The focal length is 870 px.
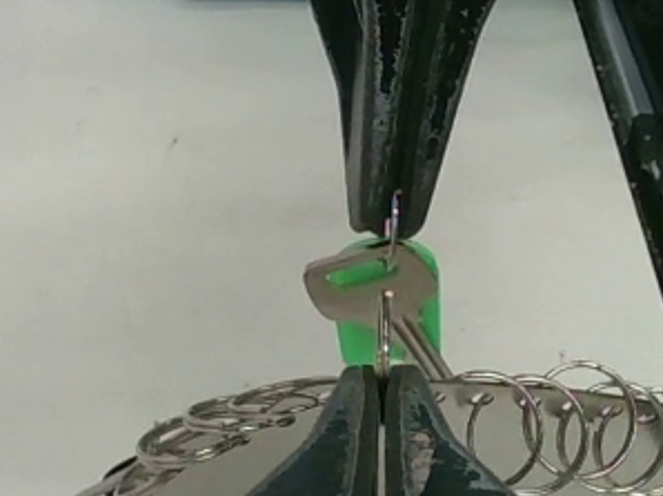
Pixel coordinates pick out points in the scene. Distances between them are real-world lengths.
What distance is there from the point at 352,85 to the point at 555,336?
0.193 metres

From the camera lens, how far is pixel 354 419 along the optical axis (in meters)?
0.114

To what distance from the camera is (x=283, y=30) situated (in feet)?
1.545

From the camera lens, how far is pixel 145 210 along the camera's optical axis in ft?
1.267

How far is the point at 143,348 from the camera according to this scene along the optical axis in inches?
13.25

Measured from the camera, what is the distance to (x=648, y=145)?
0.389m

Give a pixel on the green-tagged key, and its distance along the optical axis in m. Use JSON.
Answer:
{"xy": [379, 296], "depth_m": 0.162}

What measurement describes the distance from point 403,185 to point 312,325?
19.1cm

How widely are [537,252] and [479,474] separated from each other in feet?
0.889

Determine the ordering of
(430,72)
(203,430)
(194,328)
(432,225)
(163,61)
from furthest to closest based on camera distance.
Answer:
(163,61), (432,225), (194,328), (203,430), (430,72)

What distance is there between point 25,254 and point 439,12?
282mm

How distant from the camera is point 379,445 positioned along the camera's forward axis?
10.8 cm

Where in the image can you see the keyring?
[606, 432]

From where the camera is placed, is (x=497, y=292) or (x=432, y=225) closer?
(x=497, y=292)

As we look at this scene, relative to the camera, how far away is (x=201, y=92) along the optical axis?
439 millimetres

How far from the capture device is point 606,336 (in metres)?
0.324

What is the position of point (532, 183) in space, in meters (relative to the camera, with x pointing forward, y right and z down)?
(0.381, 0.090, -0.029)

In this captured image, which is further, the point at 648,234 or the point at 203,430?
the point at 648,234

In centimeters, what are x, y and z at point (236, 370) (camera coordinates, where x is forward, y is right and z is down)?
(32.6, -3.5, 4.6)
